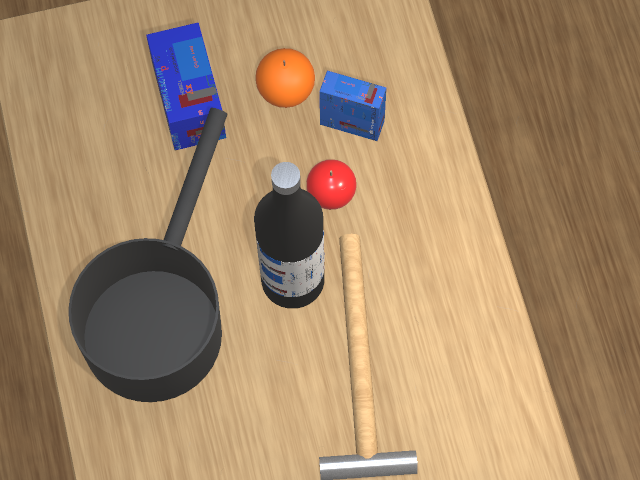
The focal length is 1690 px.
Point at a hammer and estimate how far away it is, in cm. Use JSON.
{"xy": [361, 384], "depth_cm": 194.6}
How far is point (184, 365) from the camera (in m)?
1.88
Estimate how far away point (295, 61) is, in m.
2.06
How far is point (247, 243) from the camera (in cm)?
204.1
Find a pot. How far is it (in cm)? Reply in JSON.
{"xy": [152, 302], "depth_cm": 201.0}
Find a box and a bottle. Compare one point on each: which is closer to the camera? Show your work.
Box: at (352, 105), depth ≈ 202.1 cm
Bottle: at (290, 240), depth ≈ 182.6 cm
Depths: 182.6 < 202.1
Closer to the camera: bottle
